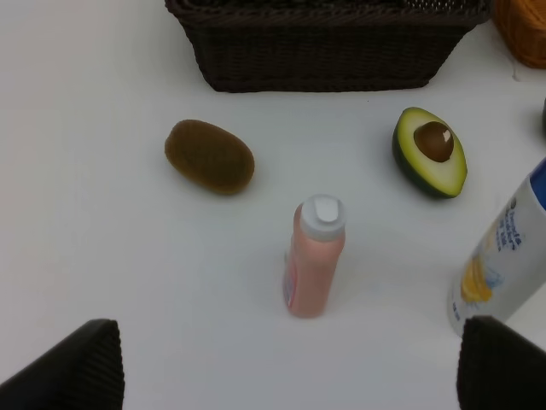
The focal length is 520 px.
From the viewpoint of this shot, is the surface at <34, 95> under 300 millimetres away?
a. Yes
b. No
b
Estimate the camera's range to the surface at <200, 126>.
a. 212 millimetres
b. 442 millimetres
b
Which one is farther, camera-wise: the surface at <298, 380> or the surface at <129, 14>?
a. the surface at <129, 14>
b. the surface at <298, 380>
a
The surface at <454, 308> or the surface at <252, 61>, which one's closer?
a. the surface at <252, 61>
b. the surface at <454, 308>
b
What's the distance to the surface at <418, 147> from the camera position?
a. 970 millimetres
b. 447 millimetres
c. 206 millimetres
b
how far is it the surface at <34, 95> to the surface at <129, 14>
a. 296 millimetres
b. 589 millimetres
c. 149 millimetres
c
